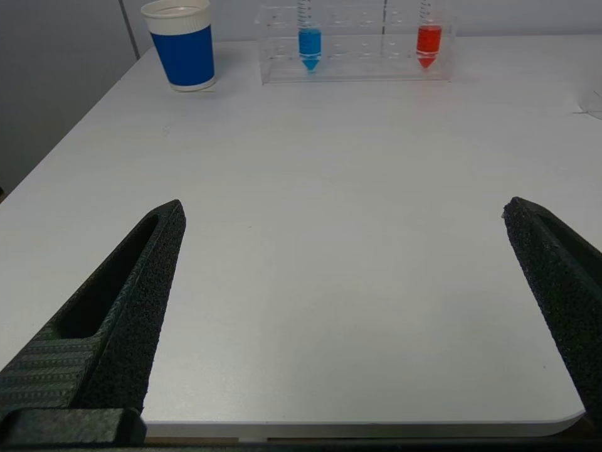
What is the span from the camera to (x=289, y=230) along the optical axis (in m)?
0.319

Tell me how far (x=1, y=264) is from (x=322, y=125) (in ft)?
1.027

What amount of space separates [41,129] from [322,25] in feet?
2.150

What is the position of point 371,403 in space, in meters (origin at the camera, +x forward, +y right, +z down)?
(0.215, 0.038, 0.095)

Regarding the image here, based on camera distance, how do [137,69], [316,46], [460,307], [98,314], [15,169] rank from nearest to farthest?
[98,314]
[460,307]
[316,46]
[137,69]
[15,169]

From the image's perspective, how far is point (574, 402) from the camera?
0.679 ft

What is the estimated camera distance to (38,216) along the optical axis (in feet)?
1.156

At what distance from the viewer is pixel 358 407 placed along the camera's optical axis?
0.701 feet

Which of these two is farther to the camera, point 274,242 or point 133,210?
point 133,210

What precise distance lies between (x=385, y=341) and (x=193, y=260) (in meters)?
0.150

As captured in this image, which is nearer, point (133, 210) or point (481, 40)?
point (133, 210)

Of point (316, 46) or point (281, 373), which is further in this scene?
point (316, 46)

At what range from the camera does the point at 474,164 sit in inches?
14.55

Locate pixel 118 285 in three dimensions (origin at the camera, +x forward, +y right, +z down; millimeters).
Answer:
(90, -40, 13)

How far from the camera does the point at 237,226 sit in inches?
12.86

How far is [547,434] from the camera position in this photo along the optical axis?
0.205m

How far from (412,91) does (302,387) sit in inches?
15.49

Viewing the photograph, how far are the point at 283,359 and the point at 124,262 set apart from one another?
163 mm

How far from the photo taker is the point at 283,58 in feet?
1.808

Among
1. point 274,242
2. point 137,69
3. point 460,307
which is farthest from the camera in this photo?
point 137,69

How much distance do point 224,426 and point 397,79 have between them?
459 mm

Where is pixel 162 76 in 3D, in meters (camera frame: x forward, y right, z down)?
(0.569, -0.193, -0.208)

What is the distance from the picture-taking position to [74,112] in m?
0.853
